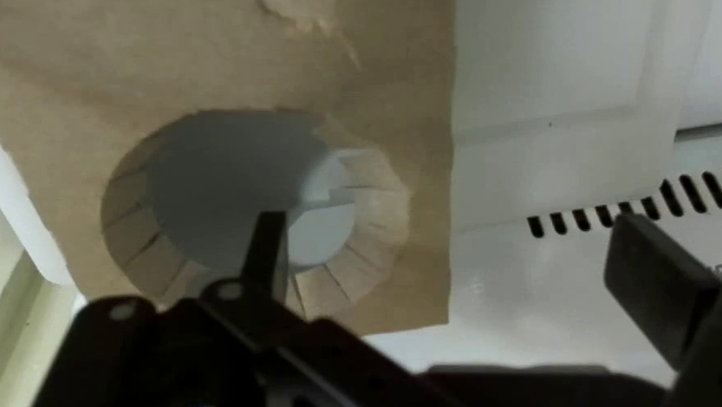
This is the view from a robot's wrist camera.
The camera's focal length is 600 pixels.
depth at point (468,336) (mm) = 263
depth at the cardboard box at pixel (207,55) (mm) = 128
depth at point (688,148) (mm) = 301
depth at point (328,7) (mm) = 124
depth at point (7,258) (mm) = 425
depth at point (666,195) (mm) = 293
